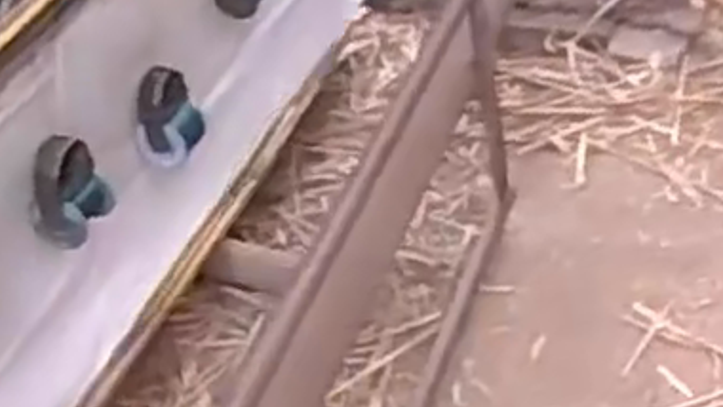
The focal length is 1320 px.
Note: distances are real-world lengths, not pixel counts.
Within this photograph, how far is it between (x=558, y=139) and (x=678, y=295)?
1.465ft

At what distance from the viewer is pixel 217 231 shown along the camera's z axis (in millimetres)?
1811

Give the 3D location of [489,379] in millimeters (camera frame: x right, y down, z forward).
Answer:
(165, 226, 1679)

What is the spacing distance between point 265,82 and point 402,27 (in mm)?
1148

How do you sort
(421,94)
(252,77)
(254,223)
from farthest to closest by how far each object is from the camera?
(254,223)
(421,94)
(252,77)

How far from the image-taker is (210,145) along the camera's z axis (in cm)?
126.4

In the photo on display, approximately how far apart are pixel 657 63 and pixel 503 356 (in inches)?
30.67

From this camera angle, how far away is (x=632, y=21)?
2339mm

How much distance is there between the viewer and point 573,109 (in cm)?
224.3

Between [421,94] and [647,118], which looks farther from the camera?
[647,118]

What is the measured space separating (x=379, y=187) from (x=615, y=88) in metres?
0.978

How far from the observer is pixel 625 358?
167.9 centimetres

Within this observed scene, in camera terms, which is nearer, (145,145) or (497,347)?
(145,145)

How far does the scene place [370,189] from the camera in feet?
4.319

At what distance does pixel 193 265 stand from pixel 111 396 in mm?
226

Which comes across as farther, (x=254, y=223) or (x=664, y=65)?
(x=664, y=65)

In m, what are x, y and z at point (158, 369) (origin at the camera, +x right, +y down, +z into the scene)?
(-0.262, 0.216, 1.721)

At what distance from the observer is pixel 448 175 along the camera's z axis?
6.761ft

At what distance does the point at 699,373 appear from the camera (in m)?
1.658

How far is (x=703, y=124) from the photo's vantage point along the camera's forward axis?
2.139m

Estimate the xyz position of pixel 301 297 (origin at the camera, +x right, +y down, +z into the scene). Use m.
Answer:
(-0.053, 0.084, 1.182)

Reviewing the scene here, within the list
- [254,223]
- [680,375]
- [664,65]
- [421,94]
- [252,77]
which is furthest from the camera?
[664,65]

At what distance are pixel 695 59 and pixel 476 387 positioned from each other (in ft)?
2.918
